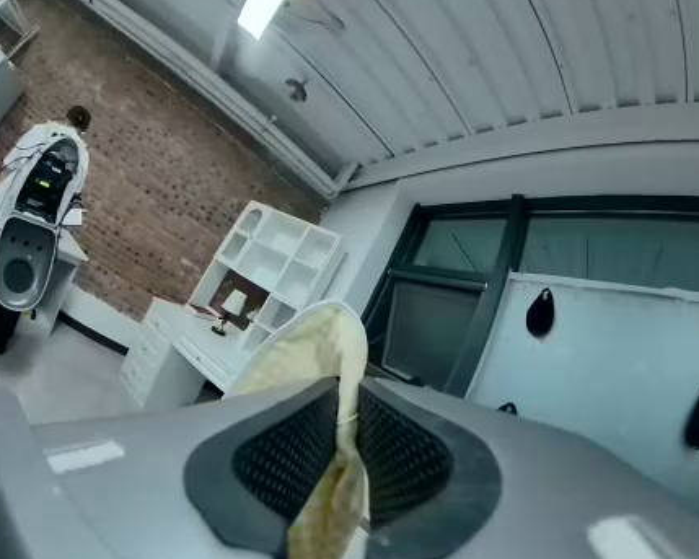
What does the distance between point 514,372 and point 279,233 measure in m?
1.995

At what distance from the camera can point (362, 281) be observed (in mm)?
1942

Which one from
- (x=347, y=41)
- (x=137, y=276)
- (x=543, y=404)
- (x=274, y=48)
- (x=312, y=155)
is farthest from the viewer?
(x=312, y=155)

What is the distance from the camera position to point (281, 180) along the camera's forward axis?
252.7cm

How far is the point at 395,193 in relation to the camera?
209.1cm

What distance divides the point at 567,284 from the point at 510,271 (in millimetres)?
348

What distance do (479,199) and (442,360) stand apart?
4.093 ft

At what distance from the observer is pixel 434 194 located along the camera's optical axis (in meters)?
1.982

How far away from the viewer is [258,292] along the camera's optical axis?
232.7 cm

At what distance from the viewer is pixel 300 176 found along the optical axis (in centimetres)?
262.0

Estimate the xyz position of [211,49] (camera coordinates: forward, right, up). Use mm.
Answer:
(1495, -1265, 2036)

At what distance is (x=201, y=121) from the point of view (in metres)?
1.913

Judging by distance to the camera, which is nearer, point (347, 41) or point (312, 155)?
point (347, 41)

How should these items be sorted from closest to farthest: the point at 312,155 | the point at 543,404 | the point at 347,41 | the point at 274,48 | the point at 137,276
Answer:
the point at 543,404
the point at 347,41
the point at 274,48
the point at 137,276
the point at 312,155

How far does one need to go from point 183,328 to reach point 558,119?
2.784 metres

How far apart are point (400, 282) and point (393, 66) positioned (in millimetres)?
1619

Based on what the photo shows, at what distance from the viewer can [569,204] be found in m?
1.233

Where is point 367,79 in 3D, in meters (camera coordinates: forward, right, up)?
(1.478, 0.134, 1.467)

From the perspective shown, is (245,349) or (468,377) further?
(245,349)

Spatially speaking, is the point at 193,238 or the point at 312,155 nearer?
the point at 193,238

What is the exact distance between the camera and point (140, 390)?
1410 mm

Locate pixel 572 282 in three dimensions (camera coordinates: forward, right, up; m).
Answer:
(1.089, 1.222, -0.045)

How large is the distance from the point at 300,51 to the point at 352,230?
158.9 cm
